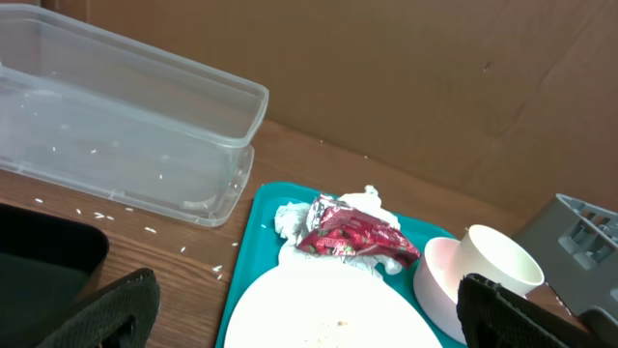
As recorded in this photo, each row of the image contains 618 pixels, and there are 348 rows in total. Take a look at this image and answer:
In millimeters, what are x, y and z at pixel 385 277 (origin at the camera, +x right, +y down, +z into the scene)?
(83, 114, 347)

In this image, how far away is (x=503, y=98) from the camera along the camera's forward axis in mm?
550

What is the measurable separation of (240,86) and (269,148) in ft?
0.435

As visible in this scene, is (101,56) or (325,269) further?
(101,56)

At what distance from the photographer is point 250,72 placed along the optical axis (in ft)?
1.880

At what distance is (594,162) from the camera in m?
0.591

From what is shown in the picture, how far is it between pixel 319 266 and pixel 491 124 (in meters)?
0.461

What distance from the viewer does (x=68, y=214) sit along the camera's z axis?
280mm

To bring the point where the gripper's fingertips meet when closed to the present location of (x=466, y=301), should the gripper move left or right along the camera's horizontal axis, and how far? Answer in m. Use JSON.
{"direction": "right", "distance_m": 0.047}

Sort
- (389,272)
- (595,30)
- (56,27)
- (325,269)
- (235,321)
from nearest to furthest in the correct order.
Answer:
(235,321)
(325,269)
(389,272)
(56,27)
(595,30)

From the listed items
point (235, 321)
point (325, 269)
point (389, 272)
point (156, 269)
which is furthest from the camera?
point (389, 272)

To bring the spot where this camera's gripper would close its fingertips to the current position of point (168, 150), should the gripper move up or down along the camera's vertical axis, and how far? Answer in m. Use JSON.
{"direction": "up", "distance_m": 0.057}

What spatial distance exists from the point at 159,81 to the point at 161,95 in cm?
1.8

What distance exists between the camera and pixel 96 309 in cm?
6.8

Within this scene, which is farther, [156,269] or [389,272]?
[389,272]

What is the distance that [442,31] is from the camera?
0.508 metres

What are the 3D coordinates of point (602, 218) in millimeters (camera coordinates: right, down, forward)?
(502, 75, 534)

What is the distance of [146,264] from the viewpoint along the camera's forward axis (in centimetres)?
26.6

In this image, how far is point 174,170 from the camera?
313 mm

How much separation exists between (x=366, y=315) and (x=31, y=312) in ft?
0.823

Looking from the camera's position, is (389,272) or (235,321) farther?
(389,272)

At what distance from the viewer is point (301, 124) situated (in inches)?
24.13

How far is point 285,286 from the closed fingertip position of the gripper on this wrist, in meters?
0.188

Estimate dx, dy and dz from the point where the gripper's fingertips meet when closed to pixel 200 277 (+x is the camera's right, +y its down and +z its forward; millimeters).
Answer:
(-96, 56, 179)

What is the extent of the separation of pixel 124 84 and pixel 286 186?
257 millimetres

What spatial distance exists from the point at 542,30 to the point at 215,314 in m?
0.611

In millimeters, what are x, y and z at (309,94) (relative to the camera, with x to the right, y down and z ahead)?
(-2, -150, 582)
